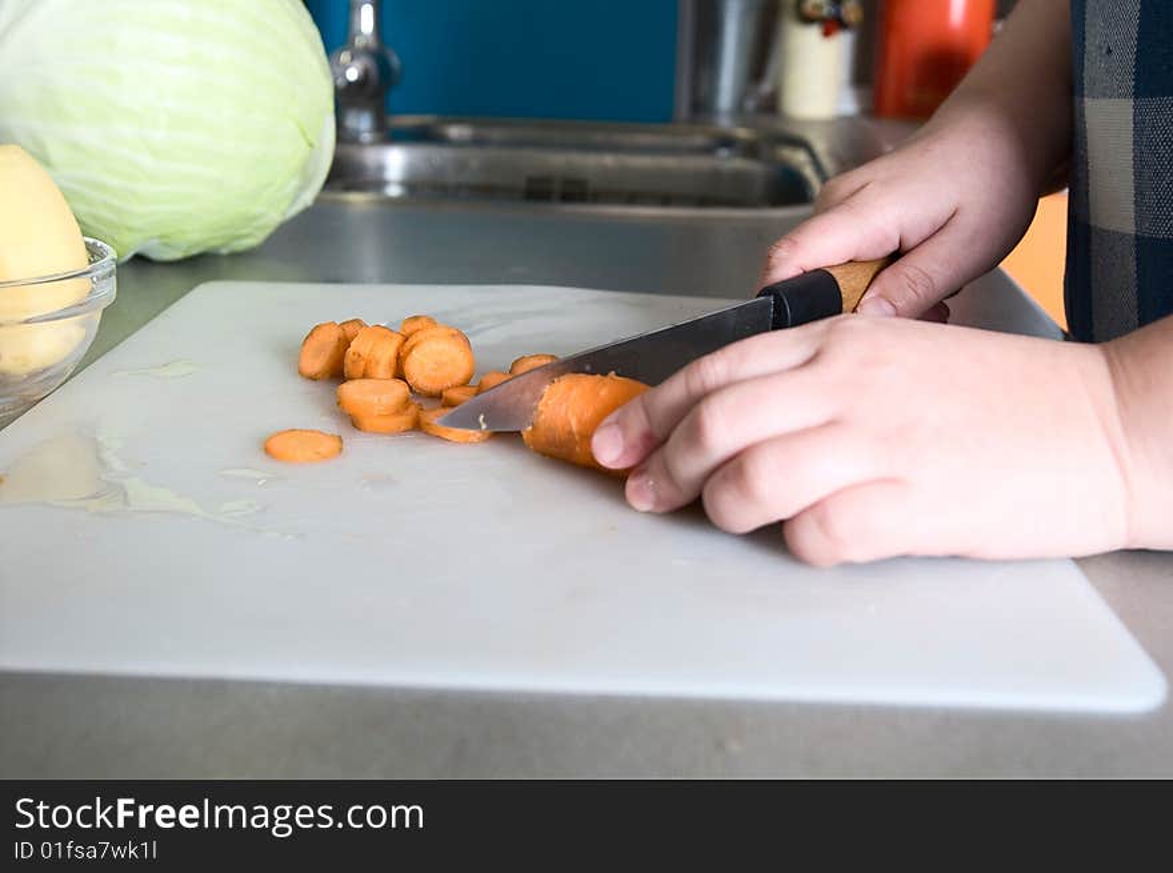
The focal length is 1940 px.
<question>Give your best guess for how wide the carrot at [576, 415] is.
A. 1.7 cm
B. 3.6 cm</question>
<answer>B. 3.6 cm</answer>
<question>which one is more distant the stainless steel sink or the knife
A. the stainless steel sink
B. the knife</question>
<answer>A. the stainless steel sink</answer>
<question>what's the real distance the knife at [675, 341] to the carrot at [576, 415]
A. 13.5 cm
B. 2.9 cm
C. 6.3 cm
D. 1.4 cm</question>
<answer>C. 6.3 cm</answer>
